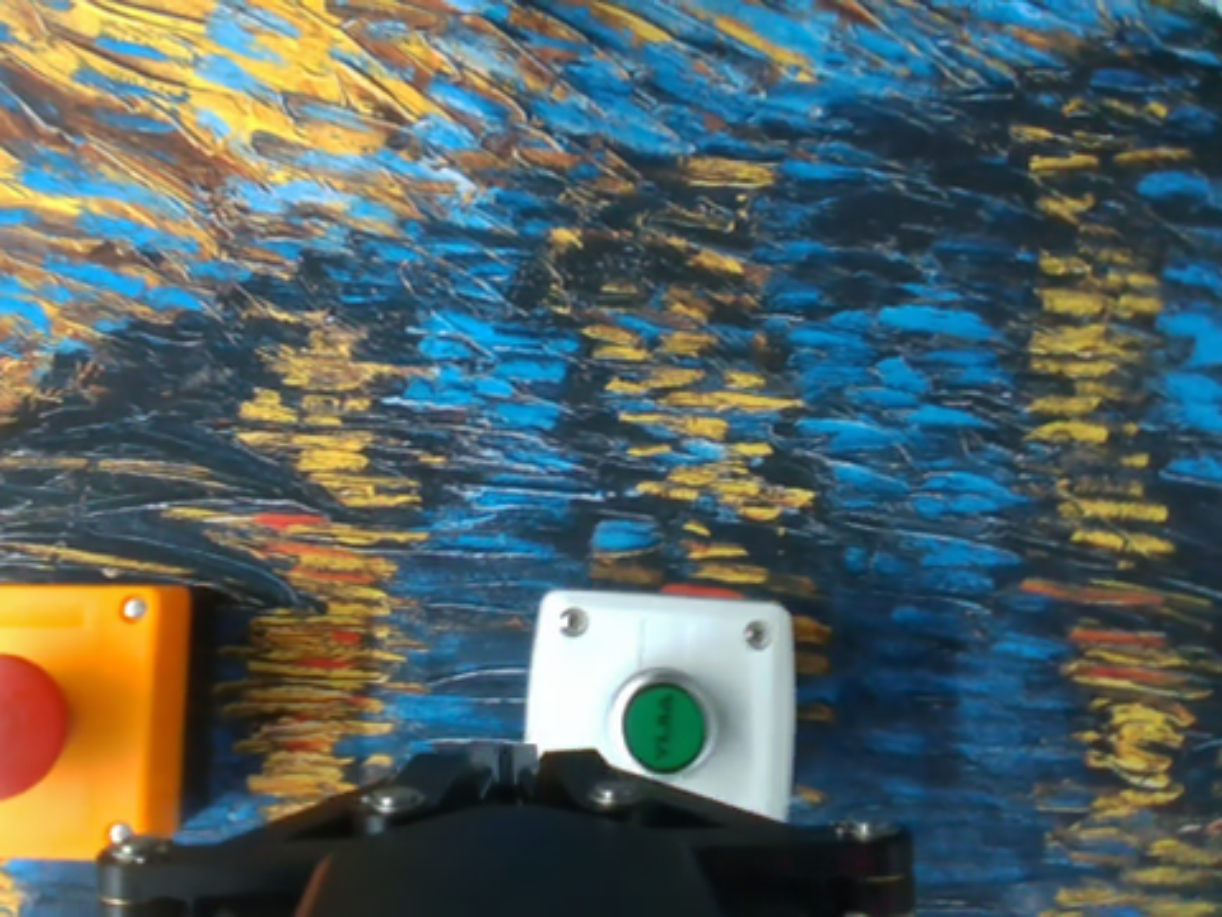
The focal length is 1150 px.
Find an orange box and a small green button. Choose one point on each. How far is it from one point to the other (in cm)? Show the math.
Orange box: pixel (108, 640), depth: about 33.9 cm
Small green button: pixel (663, 722), depth: about 31.3 cm
Offset across the image: about 16.1 cm
Depth offset = 33.9 - 31.3 = 2.6 cm
Straight-line distance = sqrt(offset across the image^2 + depth offset^2) = sqrt(16.1^2 + 2.6^2) = 16.3 cm
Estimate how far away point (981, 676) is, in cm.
39.5
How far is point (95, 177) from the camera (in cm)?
42.3
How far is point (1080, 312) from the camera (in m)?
0.410
